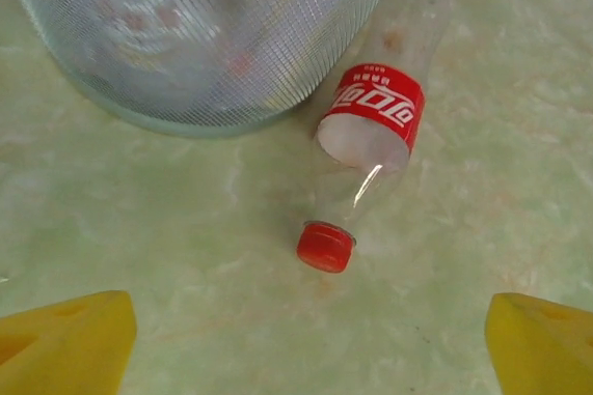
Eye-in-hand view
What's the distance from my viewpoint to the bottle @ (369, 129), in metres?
0.247 metres
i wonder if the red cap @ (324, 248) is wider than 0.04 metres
no
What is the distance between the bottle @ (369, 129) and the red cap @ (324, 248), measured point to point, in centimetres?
7.6 centimetres
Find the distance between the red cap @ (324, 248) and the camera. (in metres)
0.223 metres
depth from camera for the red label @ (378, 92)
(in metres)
0.253 metres
